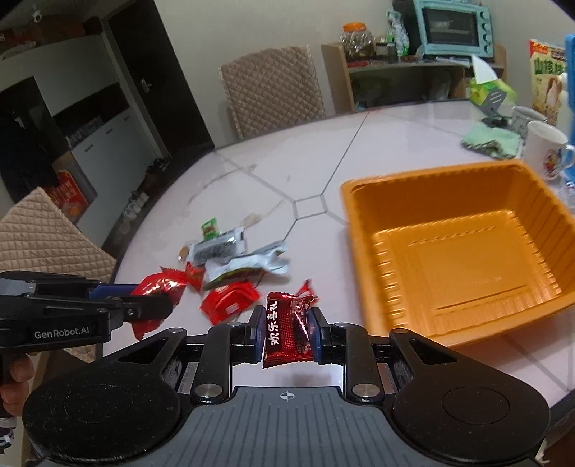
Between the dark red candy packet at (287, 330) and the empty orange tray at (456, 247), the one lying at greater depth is the empty orange tray.
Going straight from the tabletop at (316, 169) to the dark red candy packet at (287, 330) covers 39.2 centimetres.
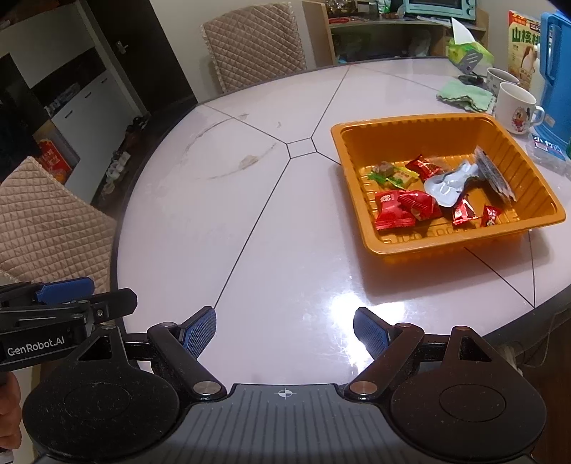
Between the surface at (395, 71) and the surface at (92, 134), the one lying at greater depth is the surface at (92, 134).
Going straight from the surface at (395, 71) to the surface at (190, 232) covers 64.4 centimetres.
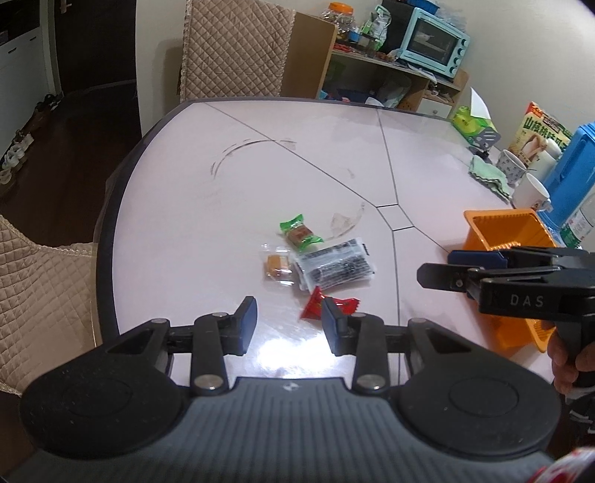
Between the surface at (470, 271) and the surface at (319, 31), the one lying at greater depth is the surface at (319, 31).
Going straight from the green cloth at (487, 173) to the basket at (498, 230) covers 25.7 centimetres.
